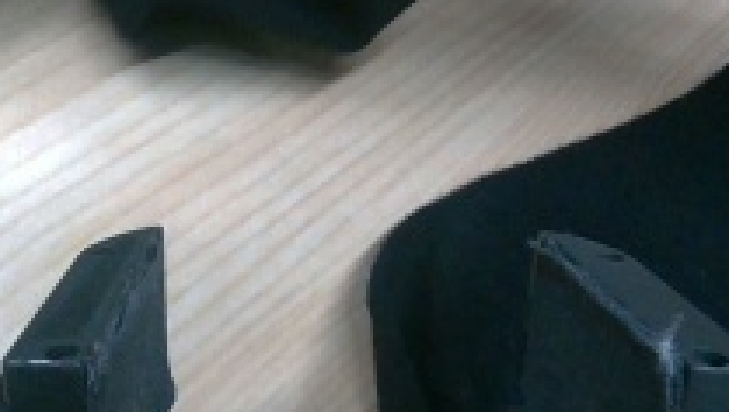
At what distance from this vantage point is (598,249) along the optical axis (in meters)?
0.10

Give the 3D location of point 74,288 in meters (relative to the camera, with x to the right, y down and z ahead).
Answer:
(-0.033, 0.009, 0.082)

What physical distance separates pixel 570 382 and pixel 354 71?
0.372 ft

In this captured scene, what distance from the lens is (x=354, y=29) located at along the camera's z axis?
18.3cm

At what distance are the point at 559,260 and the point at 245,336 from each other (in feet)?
0.21

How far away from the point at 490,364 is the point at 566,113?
0.270 feet

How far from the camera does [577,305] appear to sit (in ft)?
0.29

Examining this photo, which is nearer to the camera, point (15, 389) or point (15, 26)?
point (15, 389)

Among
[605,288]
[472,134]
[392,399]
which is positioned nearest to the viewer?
[605,288]

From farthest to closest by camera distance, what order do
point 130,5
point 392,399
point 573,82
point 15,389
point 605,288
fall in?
point 573,82 > point 130,5 > point 392,399 > point 605,288 > point 15,389

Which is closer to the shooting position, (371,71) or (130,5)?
(130,5)

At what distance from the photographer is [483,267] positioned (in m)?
0.15

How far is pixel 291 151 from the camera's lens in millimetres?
166

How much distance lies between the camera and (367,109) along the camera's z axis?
180mm

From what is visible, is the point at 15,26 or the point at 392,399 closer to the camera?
the point at 392,399

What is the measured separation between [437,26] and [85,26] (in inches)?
3.53

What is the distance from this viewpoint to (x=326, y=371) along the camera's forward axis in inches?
5.33

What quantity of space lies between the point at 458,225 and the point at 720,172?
0.245ft

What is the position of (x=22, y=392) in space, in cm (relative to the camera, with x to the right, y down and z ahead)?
(-3.2, 1.7, 6.6)

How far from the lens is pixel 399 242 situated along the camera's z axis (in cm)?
15.5

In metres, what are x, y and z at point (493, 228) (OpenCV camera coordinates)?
(0.027, 0.005, 0.163)

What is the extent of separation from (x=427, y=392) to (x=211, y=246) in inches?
1.95

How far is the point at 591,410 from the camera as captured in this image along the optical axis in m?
0.09
